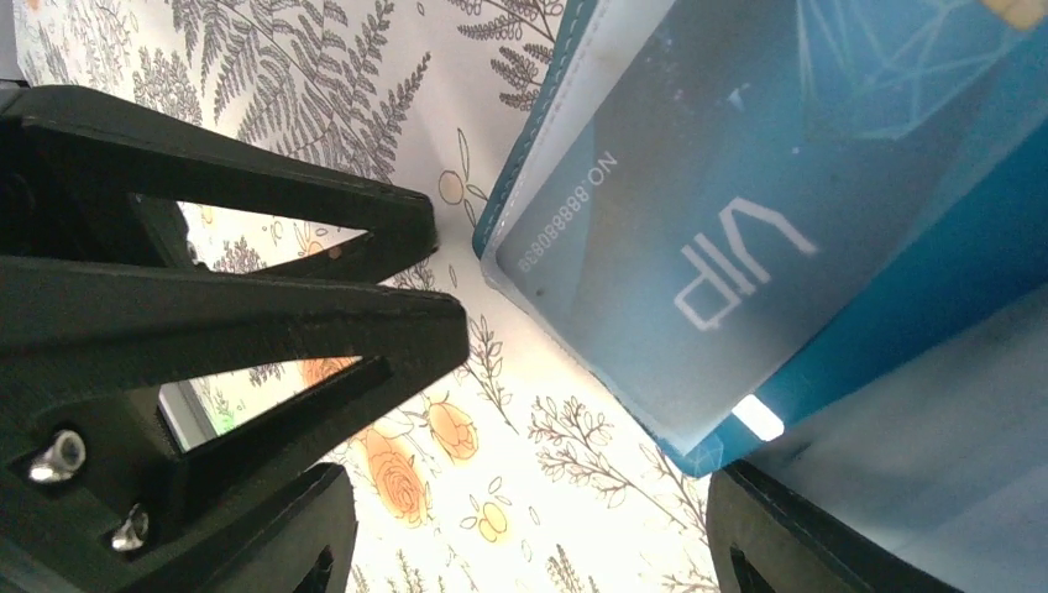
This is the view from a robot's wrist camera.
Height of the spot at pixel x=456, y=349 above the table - 0.023m
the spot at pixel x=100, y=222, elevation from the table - 0.060m
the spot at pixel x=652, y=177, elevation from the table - 0.016m
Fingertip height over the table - 0.024m
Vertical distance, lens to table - 0.090m
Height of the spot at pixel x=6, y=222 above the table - 0.074m
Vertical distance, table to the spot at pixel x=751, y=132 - 0.016m
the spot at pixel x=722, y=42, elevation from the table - 0.017m
